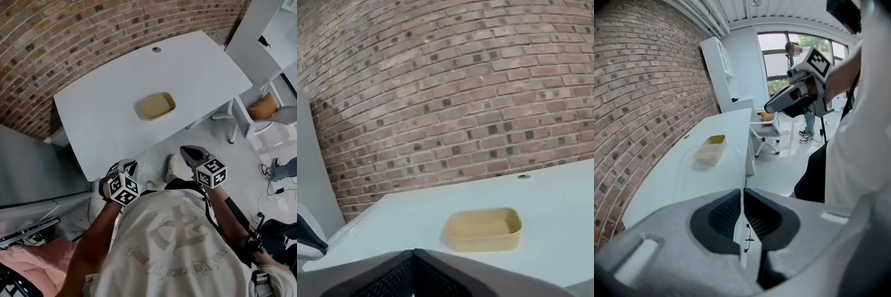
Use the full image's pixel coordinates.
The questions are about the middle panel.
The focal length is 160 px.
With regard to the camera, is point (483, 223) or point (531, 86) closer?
point (483, 223)

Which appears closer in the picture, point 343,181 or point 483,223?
point 483,223

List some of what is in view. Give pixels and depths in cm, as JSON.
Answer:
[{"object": "brick wall", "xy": [480, 67], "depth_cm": 72.9}]

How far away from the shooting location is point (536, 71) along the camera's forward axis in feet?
2.328

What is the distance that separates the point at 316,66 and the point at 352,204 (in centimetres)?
97.3

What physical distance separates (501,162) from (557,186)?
0.946 feet

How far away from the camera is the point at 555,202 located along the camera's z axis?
42.1 cm

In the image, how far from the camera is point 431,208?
0.559 meters

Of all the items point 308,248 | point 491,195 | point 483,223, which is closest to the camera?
point 308,248

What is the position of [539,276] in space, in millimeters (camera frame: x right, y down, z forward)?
(175, 209, 200)

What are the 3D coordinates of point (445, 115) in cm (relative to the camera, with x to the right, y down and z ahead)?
(-0.1, -16.3, 76.5)

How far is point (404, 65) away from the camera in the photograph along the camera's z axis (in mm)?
752

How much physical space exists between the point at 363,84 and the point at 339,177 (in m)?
0.601

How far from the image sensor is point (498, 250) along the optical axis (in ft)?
0.936

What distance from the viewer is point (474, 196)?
601 millimetres

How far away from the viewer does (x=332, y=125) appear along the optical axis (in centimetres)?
81.2

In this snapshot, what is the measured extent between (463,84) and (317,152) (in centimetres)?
89.2

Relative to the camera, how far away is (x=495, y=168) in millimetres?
771
